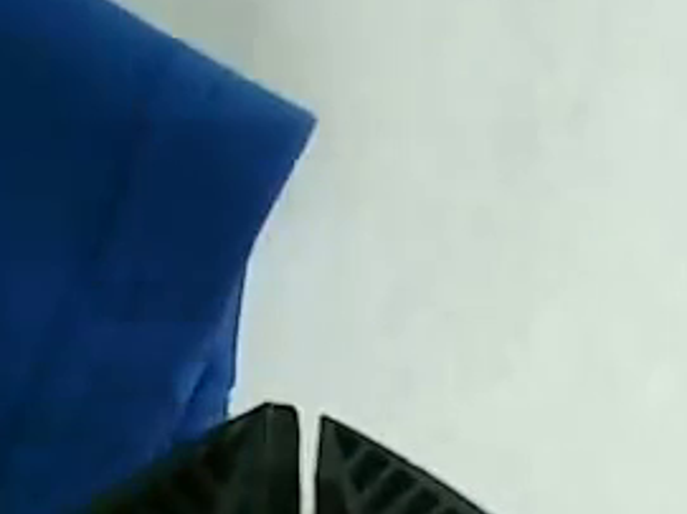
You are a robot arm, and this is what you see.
| depth at the spot at (280, 360) | 16.3 cm |
| the spot at (579, 82) distance from lens | 15.8 cm |
| depth reading for the spot at (135, 21) | 15.0 cm |
| the spot at (186, 388) z-depth | 15.3 cm |
| the spot at (150, 292) distance from lens | 15.0 cm |
| estimated depth of the spot at (490, 26) | 15.6 cm |
| the spot at (561, 345) depth | 16.4 cm |
| the spot at (150, 292) / the spot at (490, 26) distance | 5.8 cm |
